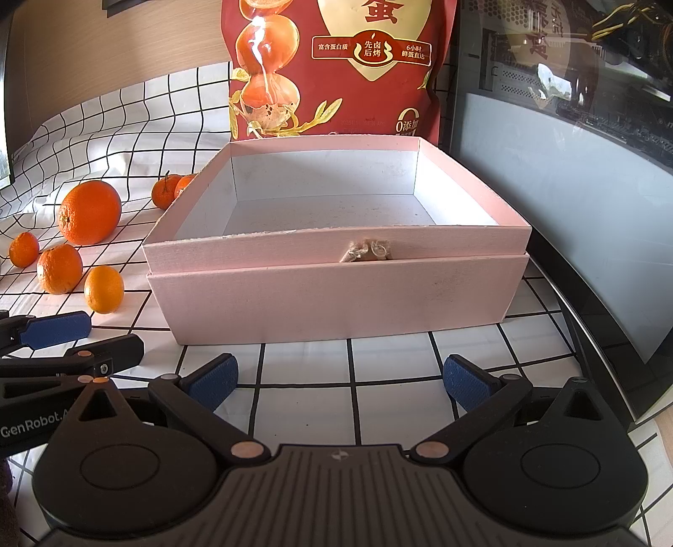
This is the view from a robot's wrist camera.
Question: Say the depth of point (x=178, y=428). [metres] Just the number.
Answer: 0.065

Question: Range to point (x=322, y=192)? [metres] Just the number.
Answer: 0.327

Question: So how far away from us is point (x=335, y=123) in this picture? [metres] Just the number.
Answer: 0.296

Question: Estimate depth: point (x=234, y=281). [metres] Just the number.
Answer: 0.142

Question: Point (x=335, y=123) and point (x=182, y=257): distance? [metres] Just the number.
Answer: 0.235

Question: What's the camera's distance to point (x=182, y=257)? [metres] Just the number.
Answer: 0.132

